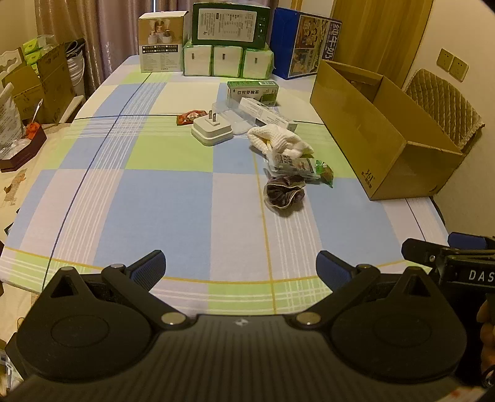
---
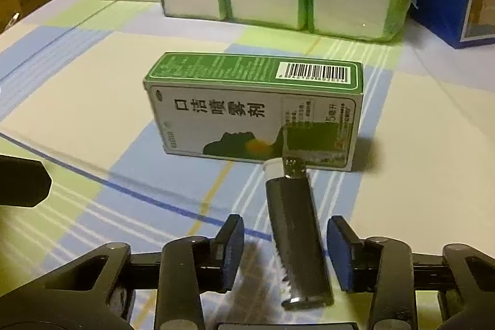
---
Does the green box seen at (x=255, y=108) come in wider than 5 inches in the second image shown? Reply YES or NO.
NO.
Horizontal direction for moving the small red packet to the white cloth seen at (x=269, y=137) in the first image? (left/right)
Right.
